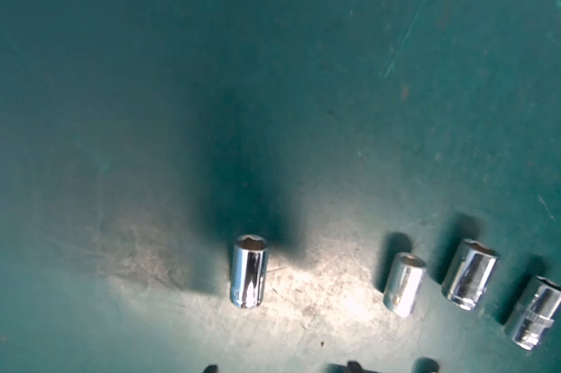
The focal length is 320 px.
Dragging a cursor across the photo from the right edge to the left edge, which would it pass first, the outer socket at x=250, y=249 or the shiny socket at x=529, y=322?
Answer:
The shiny socket.
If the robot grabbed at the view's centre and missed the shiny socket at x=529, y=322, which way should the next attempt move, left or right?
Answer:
Right.
